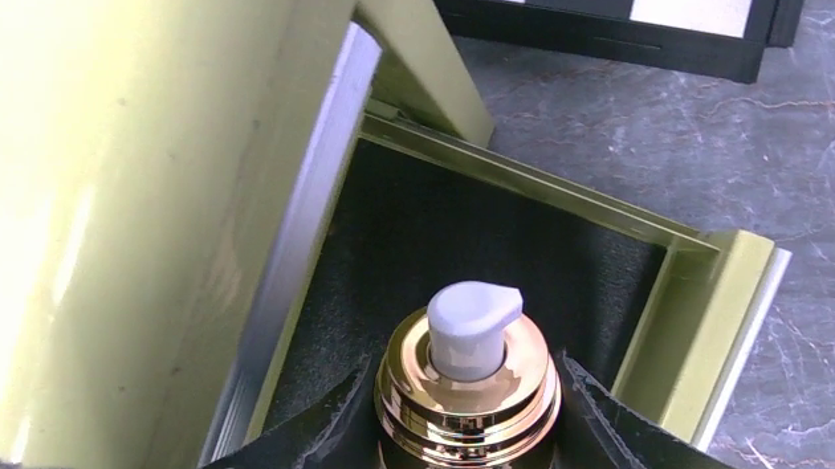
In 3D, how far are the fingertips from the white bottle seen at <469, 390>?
Approximately 3.8 cm.
